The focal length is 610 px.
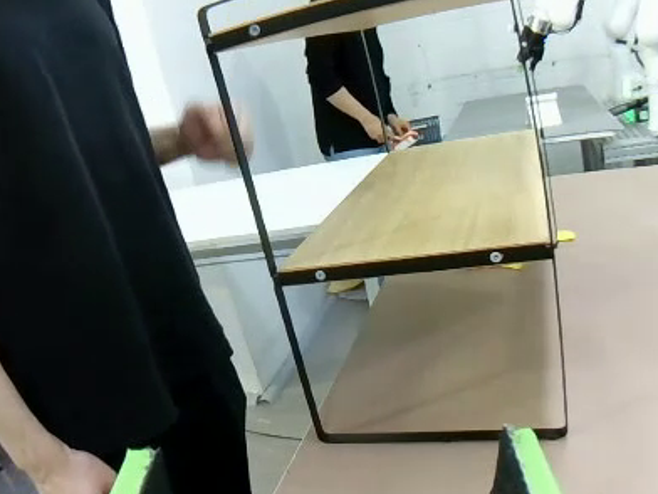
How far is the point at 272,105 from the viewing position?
2604 mm

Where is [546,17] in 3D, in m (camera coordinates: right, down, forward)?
(0.763, -0.797, 1.931)

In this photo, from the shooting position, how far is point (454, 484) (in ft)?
1.360

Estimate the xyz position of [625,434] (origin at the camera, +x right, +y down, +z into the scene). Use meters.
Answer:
(0.229, 0.140, 0.414)

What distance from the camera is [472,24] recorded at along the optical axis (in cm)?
344.1

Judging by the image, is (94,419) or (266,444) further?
(266,444)

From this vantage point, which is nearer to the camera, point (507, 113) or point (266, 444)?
point (266, 444)

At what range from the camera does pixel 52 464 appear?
1.772 feet

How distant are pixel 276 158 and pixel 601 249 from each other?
1.980 meters

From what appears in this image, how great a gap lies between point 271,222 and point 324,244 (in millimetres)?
770

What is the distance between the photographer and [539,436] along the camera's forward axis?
44.0cm

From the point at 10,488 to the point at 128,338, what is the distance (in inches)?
73.36

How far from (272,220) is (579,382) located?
2.750ft

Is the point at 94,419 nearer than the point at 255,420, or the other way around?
the point at 94,419

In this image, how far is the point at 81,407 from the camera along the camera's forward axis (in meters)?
0.579

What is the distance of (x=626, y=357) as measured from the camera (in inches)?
19.97

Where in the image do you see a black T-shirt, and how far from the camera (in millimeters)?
[0,113], 513 millimeters

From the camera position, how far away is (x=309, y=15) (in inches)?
14.80
